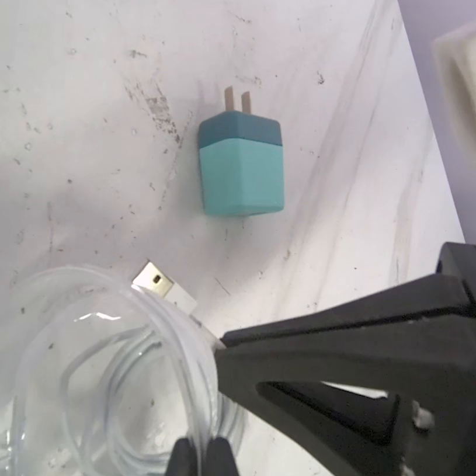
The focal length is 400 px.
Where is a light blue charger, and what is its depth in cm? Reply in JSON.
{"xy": [239, 166], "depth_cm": 18.9}
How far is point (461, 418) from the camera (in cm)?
9.7
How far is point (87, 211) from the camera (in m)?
0.17
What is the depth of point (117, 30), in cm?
18.2
